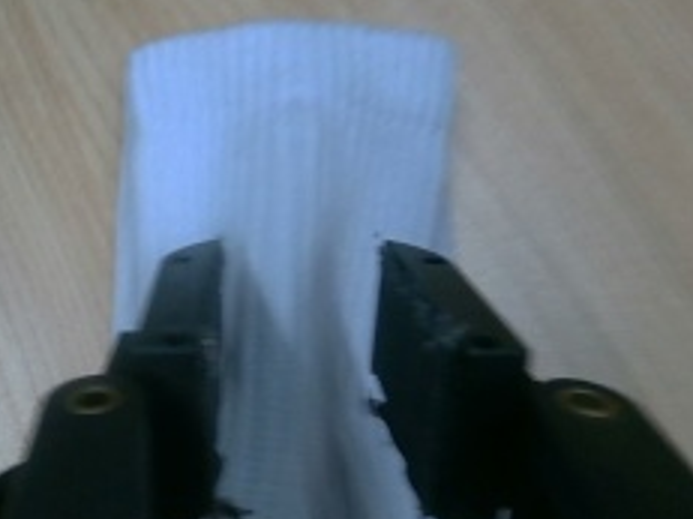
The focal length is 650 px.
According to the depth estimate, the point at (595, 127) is 16 cm from the camera.
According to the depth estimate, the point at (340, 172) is 12 cm from the camera.
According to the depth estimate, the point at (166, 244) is 12 cm from the camera.
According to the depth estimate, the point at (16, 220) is 14 cm from the camera.
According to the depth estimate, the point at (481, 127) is 16 cm from the camera.
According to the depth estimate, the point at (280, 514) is 10 cm from the camera.
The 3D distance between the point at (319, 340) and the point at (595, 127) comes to 9 cm.
